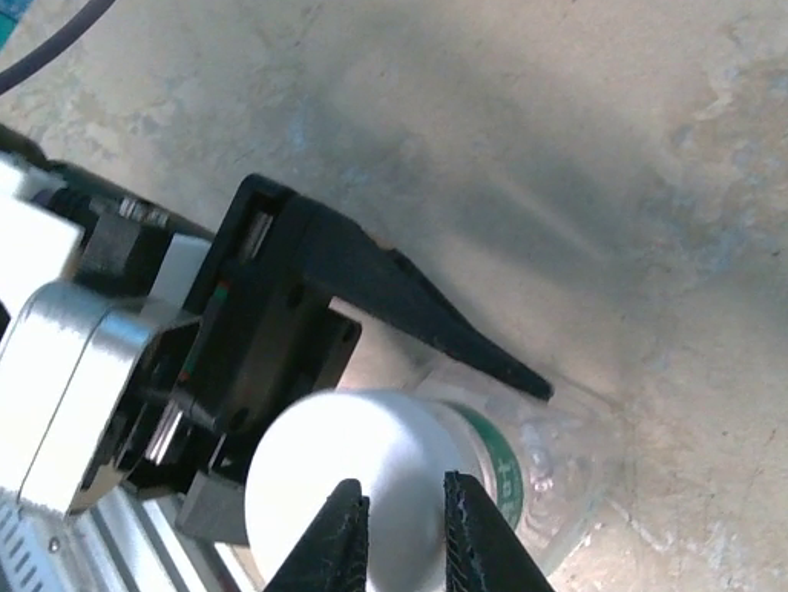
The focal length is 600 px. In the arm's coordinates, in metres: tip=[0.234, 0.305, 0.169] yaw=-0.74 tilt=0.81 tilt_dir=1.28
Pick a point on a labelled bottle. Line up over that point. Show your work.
Labelled bottle: at (471, 439)
Where the gripper would land: (418, 507)
Error right in the image ≈ 0.003 m
Error up in the image ≈ 0.010 m
Image right, in the arm's axes = (cos(yaw), sin(yaw)) = (cos(-0.74), sin(-0.74)) = (0.738, -0.674)
Image up, in the arm's axes = (-sin(yaw), cos(yaw)) = (0.674, 0.738)
Move = error right × image right + error up × image up = 0.003 × (0.738, -0.674) + 0.010 × (0.674, 0.738) = (0.009, 0.005) m
Goal = tip + move = (0.234, 0.305) + (0.009, 0.005) = (0.243, 0.310) m
Distance to move = √(0.009² + 0.005²) = 0.010 m
Already lined up (within 0.02 m)? 0.010 < 0.02, so yes
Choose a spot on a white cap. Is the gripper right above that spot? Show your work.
White cap: at (379, 439)
Where the gripper would land: (418, 507)
Error right in the image ≈ -0.006 m
Error up in the image ≈ 0.011 m
Image right, in the arm's axes = (cos(yaw), sin(yaw)) = (cos(-0.74), sin(-0.74)) = (0.738, -0.674)
Image up, in the arm's axes = (-sin(yaw), cos(yaw)) = (0.674, 0.738)
Move = error right × image right + error up × image up = -0.006 × (0.738, -0.674) + 0.011 × (0.674, 0.738) = (0.003, 0.012) m
Goal = tip + move = (0.234, 0.305) + (0.003, 0.012) = (0.237, 0.317) m
Distance to move = √(0.003² + 0.012²) = 0.012 m
Lined up (within 0.02 m)? 0.012 < 0.02, so yes
